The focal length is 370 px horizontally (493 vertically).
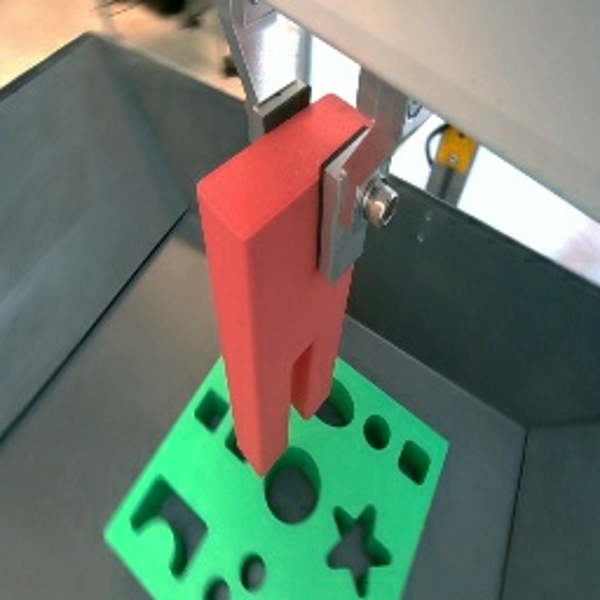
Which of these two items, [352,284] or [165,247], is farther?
[165,247]

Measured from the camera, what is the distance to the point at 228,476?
0.337m

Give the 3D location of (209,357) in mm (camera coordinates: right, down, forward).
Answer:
(-101, 52, 442)

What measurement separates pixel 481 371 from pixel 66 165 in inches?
20.80

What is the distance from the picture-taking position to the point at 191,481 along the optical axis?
1.094ft

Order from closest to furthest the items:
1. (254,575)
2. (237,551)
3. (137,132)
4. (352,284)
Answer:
1. (237,551)
2. (254,575)
3. (352,284)
4. (137,132)

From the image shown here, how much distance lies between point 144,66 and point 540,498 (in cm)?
59.0

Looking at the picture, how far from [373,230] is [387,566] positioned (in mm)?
249

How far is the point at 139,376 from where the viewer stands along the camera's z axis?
429mm

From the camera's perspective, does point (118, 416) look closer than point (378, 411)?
No

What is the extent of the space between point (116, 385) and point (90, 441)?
0.052 meters

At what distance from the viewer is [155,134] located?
1.685 feet

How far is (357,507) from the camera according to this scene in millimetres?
328

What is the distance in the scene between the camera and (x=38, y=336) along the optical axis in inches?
16.36

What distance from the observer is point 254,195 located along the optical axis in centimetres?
11.5

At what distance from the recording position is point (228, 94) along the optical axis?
428 millimetres

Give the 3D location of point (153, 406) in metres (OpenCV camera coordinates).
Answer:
(-0.159, 0.091, 0.415)

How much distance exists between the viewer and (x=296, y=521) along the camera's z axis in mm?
364

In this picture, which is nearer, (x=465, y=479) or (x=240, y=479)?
(x=240, y=479)

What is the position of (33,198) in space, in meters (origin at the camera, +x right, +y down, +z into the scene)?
(-0.304, -0.090, 0.424)

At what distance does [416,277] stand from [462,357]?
0.297 feet

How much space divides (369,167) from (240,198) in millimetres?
43

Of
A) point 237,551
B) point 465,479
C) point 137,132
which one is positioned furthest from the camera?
point 137,132
